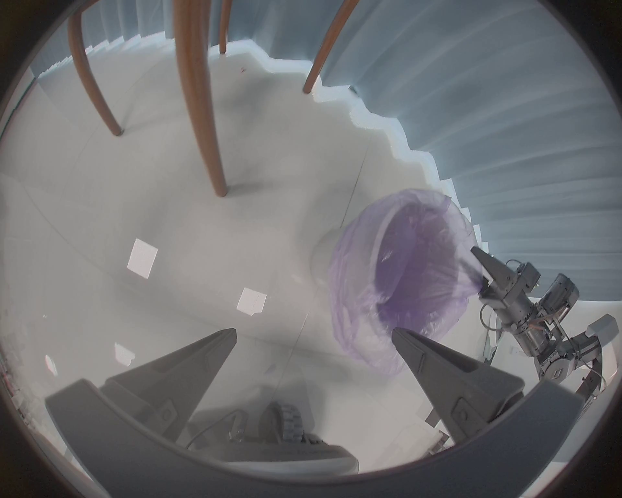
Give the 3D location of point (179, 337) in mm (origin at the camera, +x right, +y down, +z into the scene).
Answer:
(-296, 198, 292)

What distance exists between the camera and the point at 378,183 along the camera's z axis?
48.6 centimetres

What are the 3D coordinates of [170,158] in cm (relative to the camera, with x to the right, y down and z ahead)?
(-32.3, -21.0, 28.7)

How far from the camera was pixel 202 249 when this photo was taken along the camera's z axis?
1.046 ft

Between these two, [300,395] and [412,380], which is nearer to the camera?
[300,395]

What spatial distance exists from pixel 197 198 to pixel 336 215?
1.101 ft

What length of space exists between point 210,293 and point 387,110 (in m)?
0.752

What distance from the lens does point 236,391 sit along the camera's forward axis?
12.76 inches

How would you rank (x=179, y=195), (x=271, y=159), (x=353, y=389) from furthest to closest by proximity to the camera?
(x=353, y=389), (x=271, y=159), (x=179, y=195)

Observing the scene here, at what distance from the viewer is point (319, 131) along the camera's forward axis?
0.416 metres

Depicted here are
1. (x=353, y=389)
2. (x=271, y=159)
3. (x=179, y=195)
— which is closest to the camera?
(x=179, y=195)

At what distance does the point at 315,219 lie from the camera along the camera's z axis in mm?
409

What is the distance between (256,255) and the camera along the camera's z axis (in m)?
0.359

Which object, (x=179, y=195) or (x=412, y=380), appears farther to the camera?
(x=412, y=380)

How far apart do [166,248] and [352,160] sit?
530 mm

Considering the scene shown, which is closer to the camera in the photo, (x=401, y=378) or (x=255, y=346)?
(x=255, y=346)

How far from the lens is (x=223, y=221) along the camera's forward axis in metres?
0.335

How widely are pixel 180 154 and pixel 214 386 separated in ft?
1.861

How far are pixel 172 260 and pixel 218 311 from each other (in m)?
0.148

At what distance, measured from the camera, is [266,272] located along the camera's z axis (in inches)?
14.42

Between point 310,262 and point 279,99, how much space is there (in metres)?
0.471

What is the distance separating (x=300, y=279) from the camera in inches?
15.50

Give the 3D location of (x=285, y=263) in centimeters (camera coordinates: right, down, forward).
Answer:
(-5.7, 3.1, 38.2)
